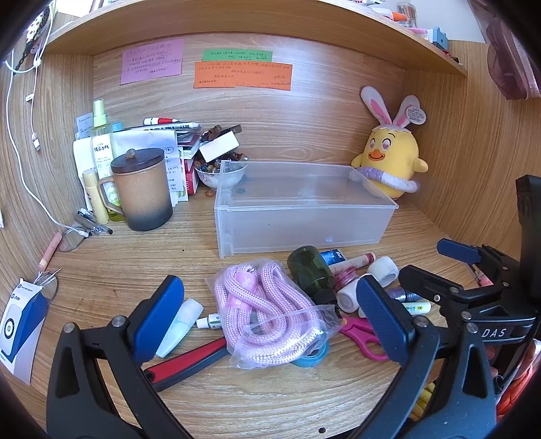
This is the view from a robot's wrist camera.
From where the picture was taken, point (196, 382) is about 12.9 cm away.
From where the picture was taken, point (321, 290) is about 19.7 cm away.
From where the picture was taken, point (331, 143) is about 48.4 cm away.
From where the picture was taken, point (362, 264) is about 25.5 cm away.
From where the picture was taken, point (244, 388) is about 13.1 cm away.
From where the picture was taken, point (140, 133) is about 26.4 cm away.
